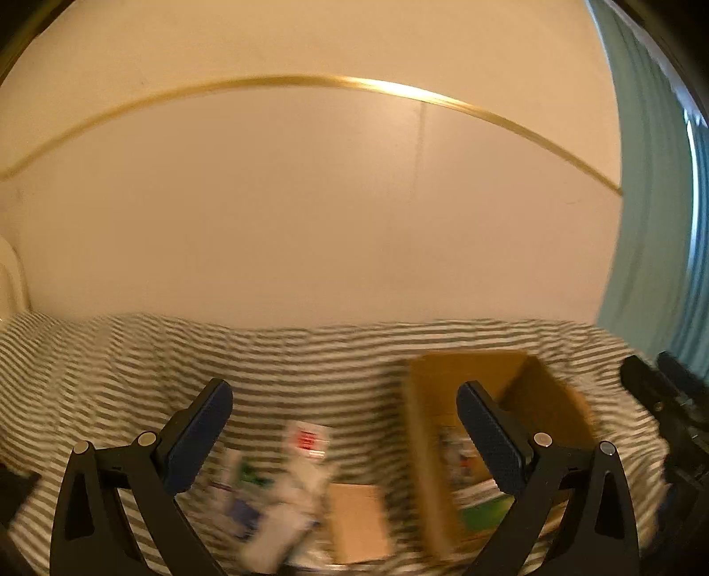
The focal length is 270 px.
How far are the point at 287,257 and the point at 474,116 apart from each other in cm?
45.8

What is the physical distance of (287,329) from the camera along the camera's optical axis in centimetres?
49.9

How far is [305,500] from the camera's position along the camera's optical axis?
26.0 cm

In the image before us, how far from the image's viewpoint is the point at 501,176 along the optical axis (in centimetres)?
43.9

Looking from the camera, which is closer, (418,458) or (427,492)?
(427,492)

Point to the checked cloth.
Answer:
[111,368]

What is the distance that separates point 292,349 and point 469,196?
0.436 meters

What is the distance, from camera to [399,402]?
0.417 m

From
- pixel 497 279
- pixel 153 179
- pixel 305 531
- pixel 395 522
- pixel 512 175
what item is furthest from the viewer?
pixel 497 279

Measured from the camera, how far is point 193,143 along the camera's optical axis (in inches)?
14.86

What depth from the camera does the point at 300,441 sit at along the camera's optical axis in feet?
1.232

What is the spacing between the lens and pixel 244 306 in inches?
20.13

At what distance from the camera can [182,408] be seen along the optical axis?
1.114 ft

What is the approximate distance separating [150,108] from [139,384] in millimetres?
519

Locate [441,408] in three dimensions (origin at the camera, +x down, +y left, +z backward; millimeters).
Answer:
(180, -164, -418)

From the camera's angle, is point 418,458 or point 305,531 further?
point 418,458

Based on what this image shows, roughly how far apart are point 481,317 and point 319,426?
16.33 inches

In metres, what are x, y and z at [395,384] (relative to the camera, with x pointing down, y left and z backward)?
(0.135, -0.085, -0.434)
